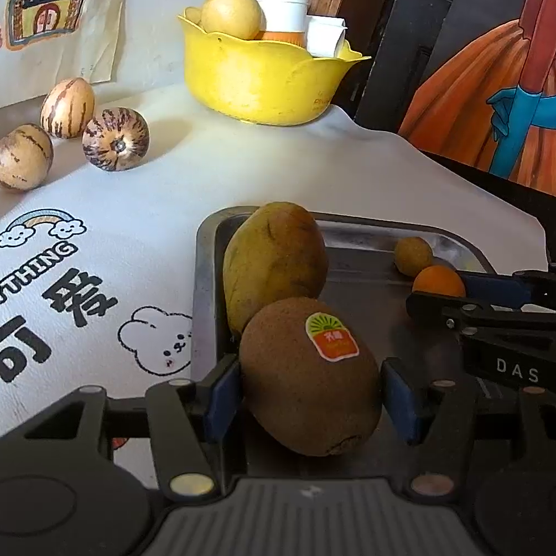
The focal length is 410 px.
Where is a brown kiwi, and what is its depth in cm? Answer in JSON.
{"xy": [312, 388], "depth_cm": 12.3}
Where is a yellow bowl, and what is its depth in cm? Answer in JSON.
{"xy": [254, 81], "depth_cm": 35.5}
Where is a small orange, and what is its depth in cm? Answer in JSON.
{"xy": [438, 280], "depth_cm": 23.3}
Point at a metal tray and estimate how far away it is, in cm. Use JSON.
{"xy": [364, 288], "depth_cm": 25.0}
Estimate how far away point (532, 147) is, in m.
0.82
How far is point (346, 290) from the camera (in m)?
0.24
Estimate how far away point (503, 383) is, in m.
0.15
